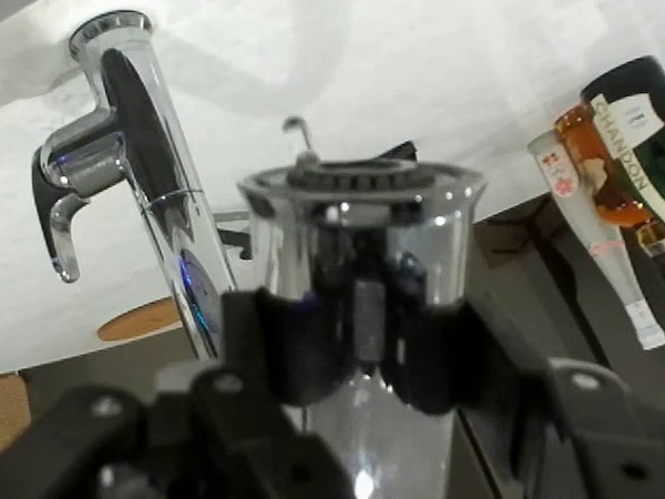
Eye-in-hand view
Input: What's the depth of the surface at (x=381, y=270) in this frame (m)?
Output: Approximately 0.144 m.
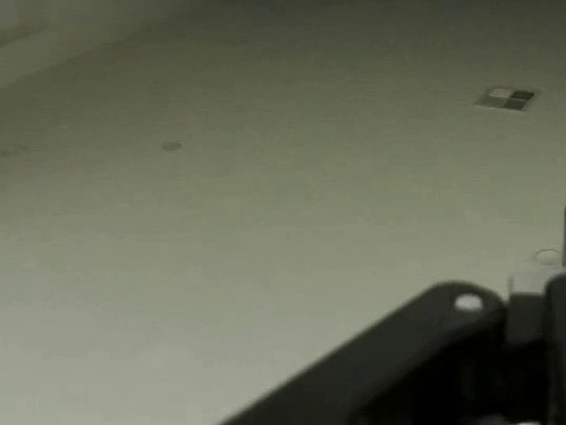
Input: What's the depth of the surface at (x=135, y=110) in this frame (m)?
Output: Approximately 4.604 m.
